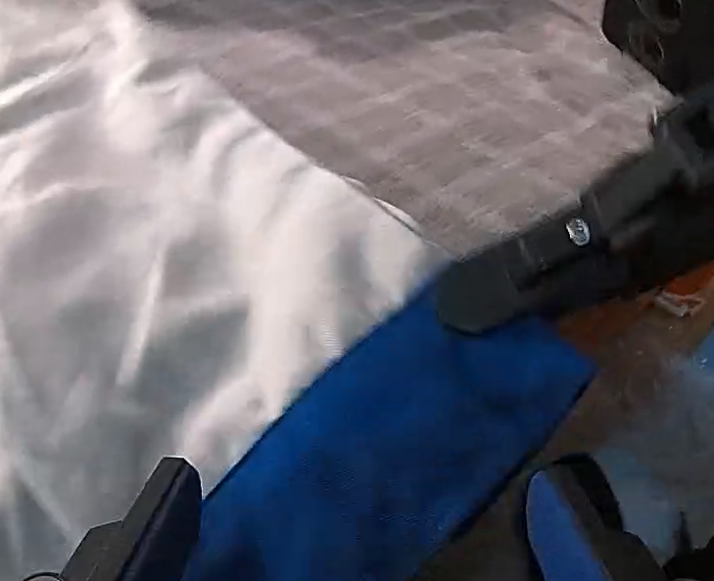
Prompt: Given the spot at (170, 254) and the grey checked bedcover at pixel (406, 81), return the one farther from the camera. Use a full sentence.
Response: Of the pair the spot at (170, 254) and the grey checked bedcover at pixel (406, 81), the one farther out is the grey checked bedcover at pixel (406, 81).

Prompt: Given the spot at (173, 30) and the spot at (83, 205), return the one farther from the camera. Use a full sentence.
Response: Of the pair the spot at (173, 30) and the spot at (83, 205), the one farther out is the spot at (173, 30).

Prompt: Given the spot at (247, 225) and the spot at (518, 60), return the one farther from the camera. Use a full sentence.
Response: Of the pair the spot at (247, 225) and the spot at (518, 60), the one farther out is the spot at (518, 60).

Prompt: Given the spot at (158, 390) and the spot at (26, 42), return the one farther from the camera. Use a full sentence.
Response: Of the pair the spot at (158, 390) and the spot at (26, 42), the one farther out is the spot at (26, 42).

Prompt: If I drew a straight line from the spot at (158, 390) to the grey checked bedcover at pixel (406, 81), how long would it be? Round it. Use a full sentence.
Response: Measured point to point, the spot at (158, 390) and the grey checked bedcover at pixel (406, 81) are 25 cm apart.

